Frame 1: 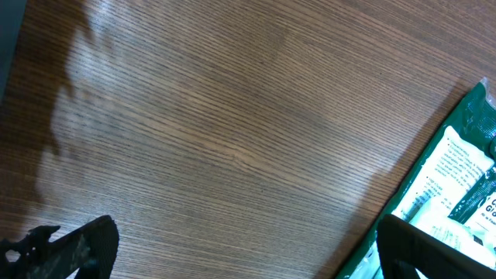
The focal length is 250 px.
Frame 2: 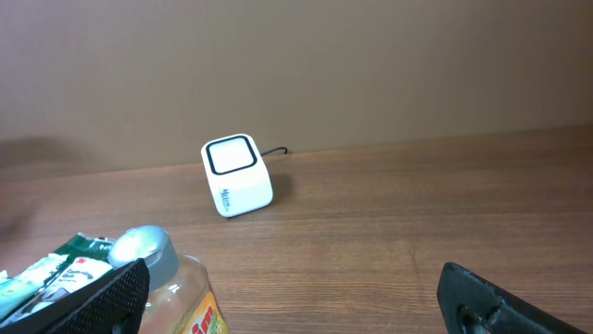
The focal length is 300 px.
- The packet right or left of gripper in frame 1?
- right
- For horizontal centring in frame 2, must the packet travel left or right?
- right
